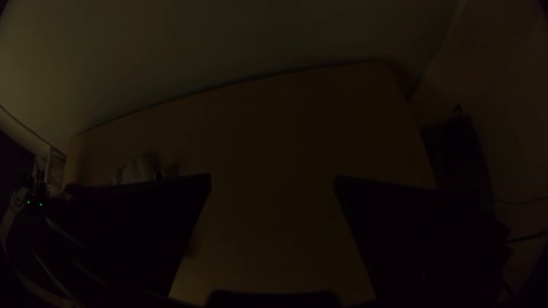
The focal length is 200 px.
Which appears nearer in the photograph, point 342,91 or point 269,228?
point 269,228

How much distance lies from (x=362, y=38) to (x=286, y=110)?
26.4 cm

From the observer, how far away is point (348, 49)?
43.0cm

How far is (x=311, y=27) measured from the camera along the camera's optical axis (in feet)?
1.205

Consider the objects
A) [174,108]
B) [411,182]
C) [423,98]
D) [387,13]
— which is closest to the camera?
[411,182]

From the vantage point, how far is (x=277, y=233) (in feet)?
0.974

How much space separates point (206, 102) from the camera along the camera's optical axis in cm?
43.8

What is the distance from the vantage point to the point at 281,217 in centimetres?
30.8

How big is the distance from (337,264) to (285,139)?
25.0 centimetres

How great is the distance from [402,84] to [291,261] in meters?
0.663

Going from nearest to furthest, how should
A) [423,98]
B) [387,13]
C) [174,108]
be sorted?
[387,13] → [174,108] → [423,98]

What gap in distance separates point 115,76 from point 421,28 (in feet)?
2.685

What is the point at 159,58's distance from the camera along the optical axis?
36.6 cm

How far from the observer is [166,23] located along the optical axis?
0.296 metres

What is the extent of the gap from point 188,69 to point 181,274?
1.479ft

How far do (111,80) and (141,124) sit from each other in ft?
0.498

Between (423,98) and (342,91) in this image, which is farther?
(423,98)

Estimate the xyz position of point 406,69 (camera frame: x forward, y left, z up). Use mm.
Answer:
(518, -443, 201)

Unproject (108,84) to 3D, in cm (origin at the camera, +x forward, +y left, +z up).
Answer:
(37.9, 44.2, 12.3)

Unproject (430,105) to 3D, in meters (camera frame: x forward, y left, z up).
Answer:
(0.739, -0.785, 0.125)

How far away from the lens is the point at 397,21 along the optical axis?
1.160 feet

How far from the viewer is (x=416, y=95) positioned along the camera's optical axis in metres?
0.653

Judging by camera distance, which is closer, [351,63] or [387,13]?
[387,13]
